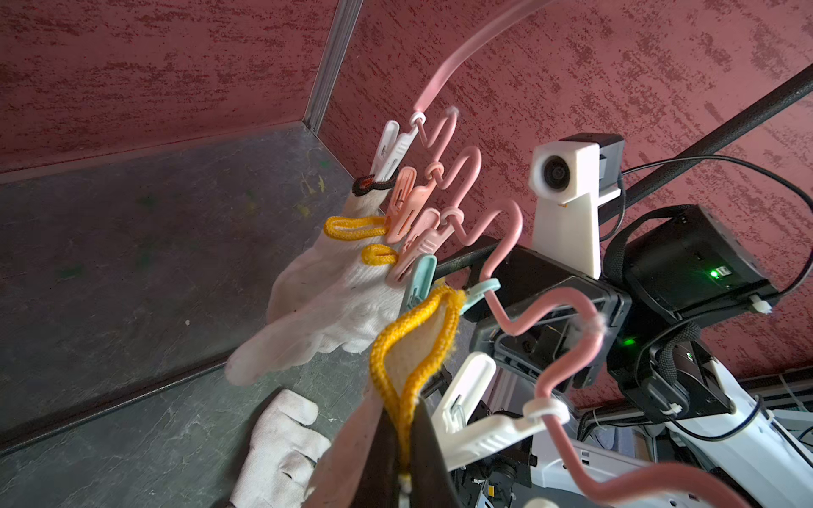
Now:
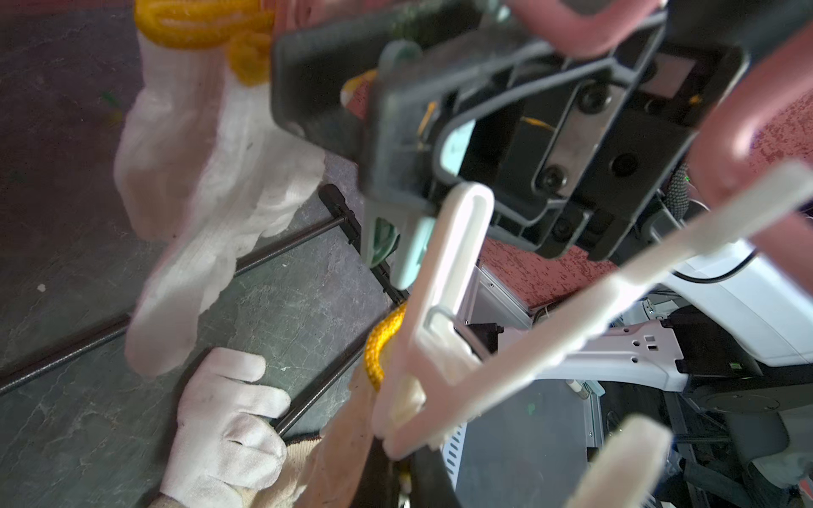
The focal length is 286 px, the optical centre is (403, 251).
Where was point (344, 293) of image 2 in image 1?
hidden
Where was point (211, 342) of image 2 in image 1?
[281, 384]
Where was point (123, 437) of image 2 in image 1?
[211, 448]
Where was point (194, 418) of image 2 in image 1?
[261, 445]
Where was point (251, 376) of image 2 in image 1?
[306, 420]
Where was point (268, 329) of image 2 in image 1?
[324, 381]
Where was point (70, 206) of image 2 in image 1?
[214, 267]
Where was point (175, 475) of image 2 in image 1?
[242, 490]
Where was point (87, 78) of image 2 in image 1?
[240, 181]
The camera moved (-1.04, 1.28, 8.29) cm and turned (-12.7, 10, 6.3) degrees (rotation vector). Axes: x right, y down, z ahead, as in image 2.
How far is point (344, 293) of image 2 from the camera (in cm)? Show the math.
Match in image 1: hidden, so can't triangulate
Depth ~ 47.7 cm
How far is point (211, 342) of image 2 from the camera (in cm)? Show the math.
Match in image 1: (281, 384)
Lens distortion: small, but non-square pixels can throw off triangulation
Depth ~ 34.3 cm
